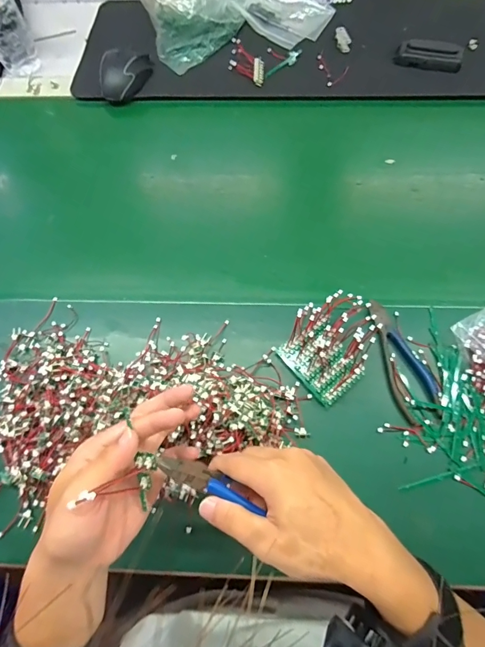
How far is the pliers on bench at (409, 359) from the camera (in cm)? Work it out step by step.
Edges: (372, 301), (419, 426)
Real size ~ 15.5 cm
Apparent size = sqrt((419 - 372)**2 + (426 - 301)**2) = 134 px
Focal length ~ 390 px
Depth = focal length * real size / apparent size = 390 * 15.5 / 134 = 45.1 cm
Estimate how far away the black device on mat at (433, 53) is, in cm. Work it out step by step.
Edges: (395, 52), (462, 58)
Real size ~ 11.4 cm
Apparent size = sqrt((462 - 395)**2 + (58 - 52)**2) = 67 px
Depth = focal length * real size / apparent size = 390 * 11.4 / 67 = 66.4 cm
